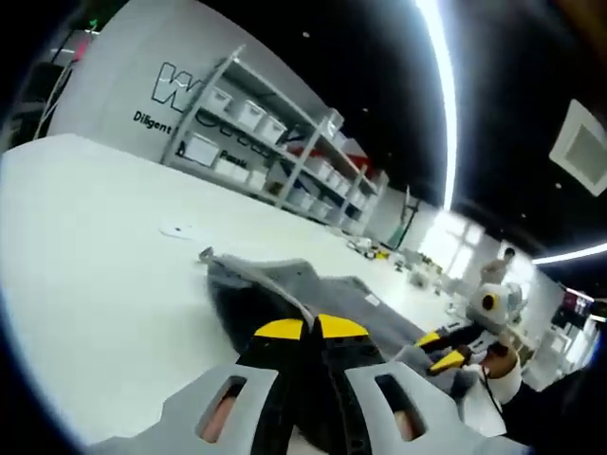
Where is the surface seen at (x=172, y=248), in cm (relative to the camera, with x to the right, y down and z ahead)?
(-16.7, 2.8, 20.9)

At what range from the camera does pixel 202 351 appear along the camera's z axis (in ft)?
0.363

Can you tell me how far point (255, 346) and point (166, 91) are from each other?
2568 millimetres

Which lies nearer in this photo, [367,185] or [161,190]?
[161,190]

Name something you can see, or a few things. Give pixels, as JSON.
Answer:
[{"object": "white table", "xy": [86, 256]}]

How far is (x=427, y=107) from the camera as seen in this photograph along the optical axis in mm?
2138

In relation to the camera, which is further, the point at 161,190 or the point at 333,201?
the point at 333,201

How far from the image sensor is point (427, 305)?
61.1cm

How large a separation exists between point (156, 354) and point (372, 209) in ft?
17.402

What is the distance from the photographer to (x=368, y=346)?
0.073 metres

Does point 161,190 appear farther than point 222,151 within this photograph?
No

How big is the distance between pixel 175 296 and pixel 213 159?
2.348m

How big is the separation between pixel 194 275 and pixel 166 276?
0.116 feet

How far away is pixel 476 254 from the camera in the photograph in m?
4.291

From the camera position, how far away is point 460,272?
4.466m

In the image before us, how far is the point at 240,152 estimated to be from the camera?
8.283 feet

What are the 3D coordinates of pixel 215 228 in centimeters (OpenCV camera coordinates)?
(-17.1, 0.5, 35.4)

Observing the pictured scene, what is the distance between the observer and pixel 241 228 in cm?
43.7
